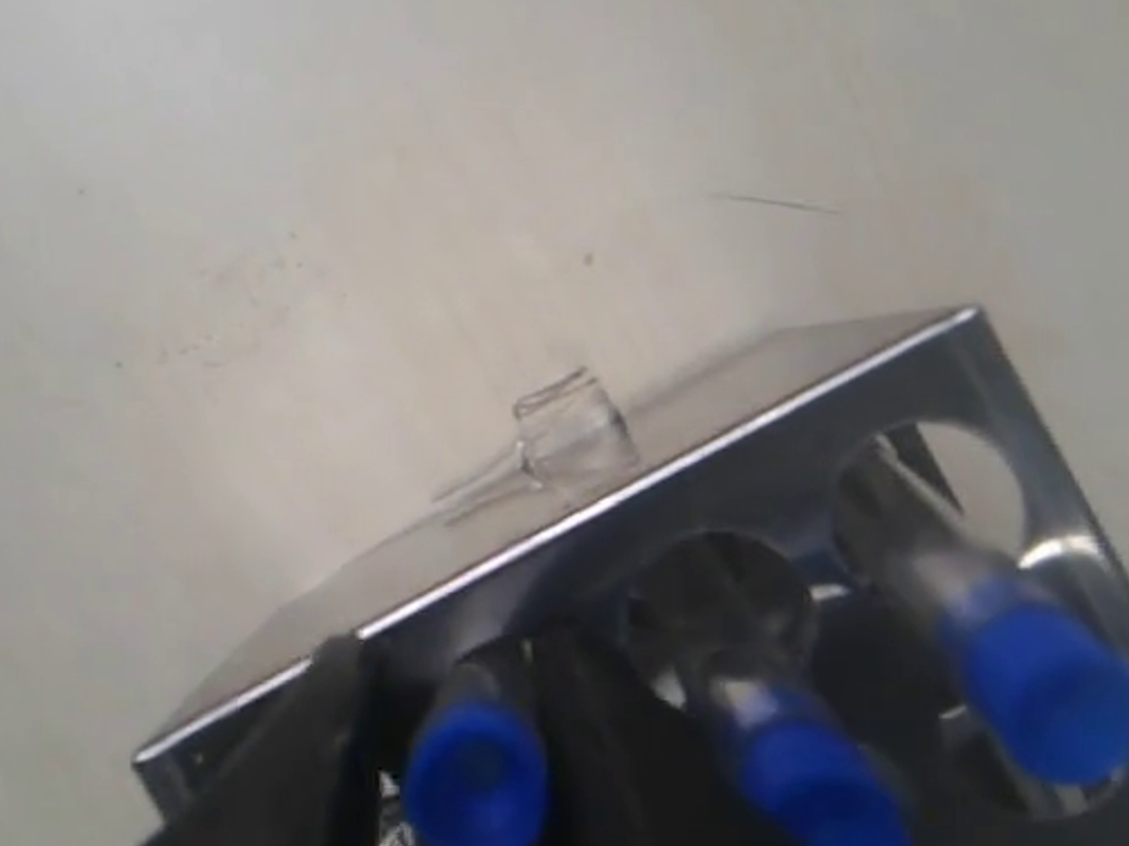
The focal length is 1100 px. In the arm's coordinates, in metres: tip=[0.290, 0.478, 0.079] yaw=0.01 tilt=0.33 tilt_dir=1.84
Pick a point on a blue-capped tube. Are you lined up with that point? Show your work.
Blue-capped tube: pixel (479, 784)
Going straight down, the gripper lands at: (464, 713)
Offset right in the image ≈ 0.003 m
Offset up in the image ≈ 0.001 m
Image right, in the arm's axes = (cos(yaw), sin(yaw)) = (cos(0.01), sin(0.01)) = (1.000, 0.010)
Image up, in the arm's axes = (-sin(yaw), cos(yaw)) = (-0.010, 1.000)
Move = offset right · image right + offset up · image up = 0.003 · (1.000, 0.010) + 0.001 · (-0.010, 1.000) = (0.003, 0.001) m
Target = tip + move = (0.290, 0.478) + (0.003, 0.001) = (0.293, 0.479) m
Length of the move = √(0.003² + 0.001²) = 0.003 m
Lined up (within 0.02 m)? 0.003 < 0.02, so yes
